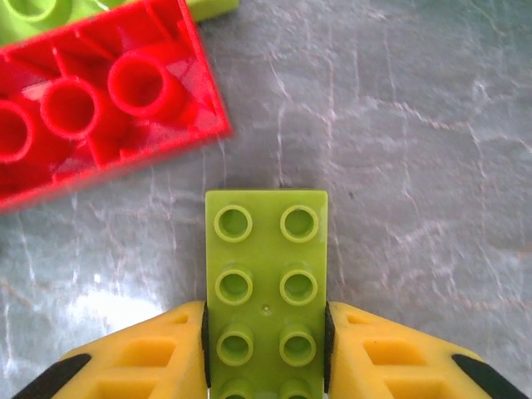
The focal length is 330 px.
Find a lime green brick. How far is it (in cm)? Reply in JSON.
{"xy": [267, 236], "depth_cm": 8.3}
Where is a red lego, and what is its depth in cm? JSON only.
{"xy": [119, 79], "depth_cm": 7.2}
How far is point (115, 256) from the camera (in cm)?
9.6
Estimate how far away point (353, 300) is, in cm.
9.8
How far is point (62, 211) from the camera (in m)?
0.10
